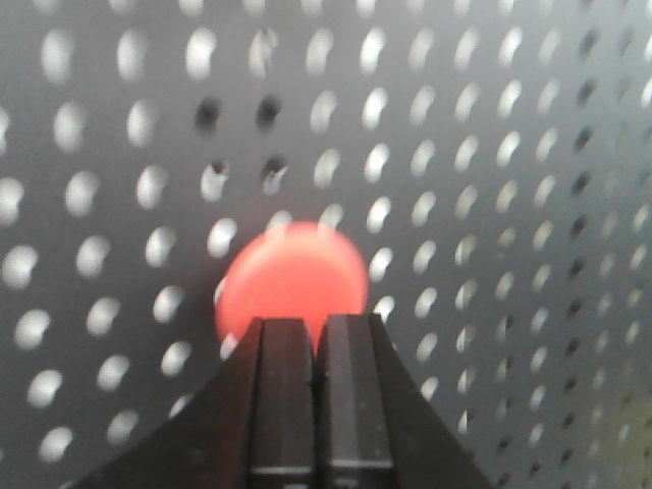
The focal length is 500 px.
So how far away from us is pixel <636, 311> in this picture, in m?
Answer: 0.21 m.
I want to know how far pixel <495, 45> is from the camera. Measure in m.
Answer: Close to 0.15 m.
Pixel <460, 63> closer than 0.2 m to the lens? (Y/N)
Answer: Y.
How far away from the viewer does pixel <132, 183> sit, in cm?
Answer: That's 13 cm.
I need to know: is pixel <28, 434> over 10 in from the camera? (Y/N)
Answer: N.
